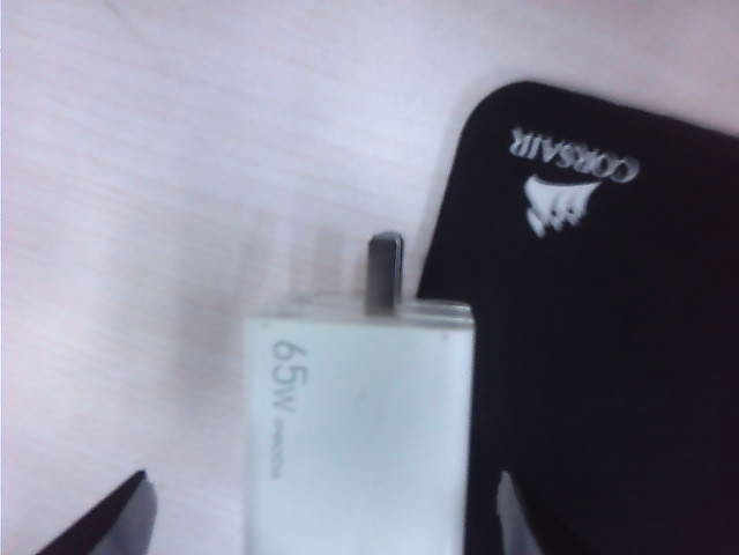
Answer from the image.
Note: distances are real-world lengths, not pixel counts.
Query: Tell me how far it is between the spot at 657,158 and the spot at 702,71. Reply in plain English.
Result: They're about 0.026 m apart.
Query: Say which is more distant from the camera: the spot at 295,324 or the spot at 98,125. Reply in plain English.
Result: The spot at 98,125 is deeper.
Query: I'd like the distance from the camera to the spot at 682,456. Reply in plain English.
Result: The camera is 0.140 m from the spot at 682,456.
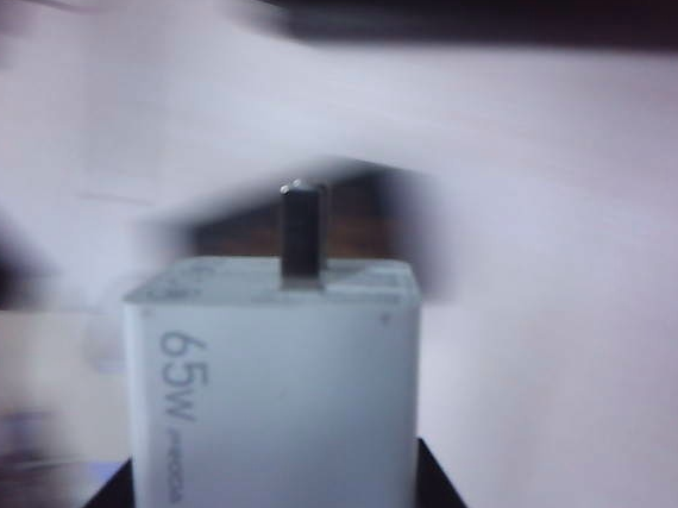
Query: Tell me how far it is between the spot at 453,499 and the spot at 296,321. Reply in plain English.
Result: They're about 0.036 m apart.
Query: Say which is more distant from the camera: the spot at 548,476 or the spot at 550,27. Reply in plain English.
Result: The spot at 548,476 is deeper.
Query: I'd like the distance from the camera to the spot at 297,361. Reply in plain English.
Result: The camera is 0.079 m from the spot at 297,361.
